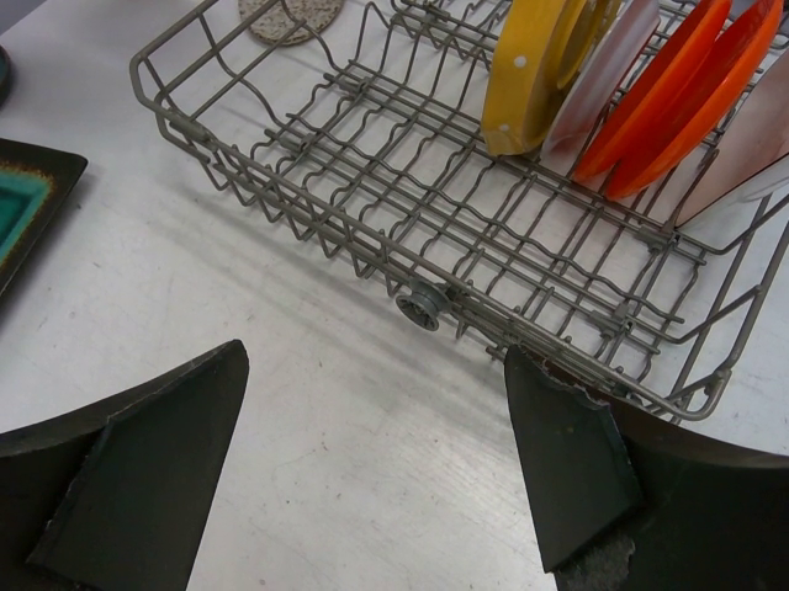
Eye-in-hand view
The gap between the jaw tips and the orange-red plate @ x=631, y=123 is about 24.1 centimetres.
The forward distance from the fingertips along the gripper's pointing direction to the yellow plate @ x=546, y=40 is 20.3 centimetres.
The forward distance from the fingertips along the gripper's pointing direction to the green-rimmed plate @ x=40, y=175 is 26.2 centimetres.
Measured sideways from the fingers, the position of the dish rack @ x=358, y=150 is 2.7 centimetres left.
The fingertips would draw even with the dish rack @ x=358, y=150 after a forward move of 28.0 centimetres.
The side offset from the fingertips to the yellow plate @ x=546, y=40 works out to 9.0 centimetres right.
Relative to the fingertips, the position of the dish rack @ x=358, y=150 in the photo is higher.
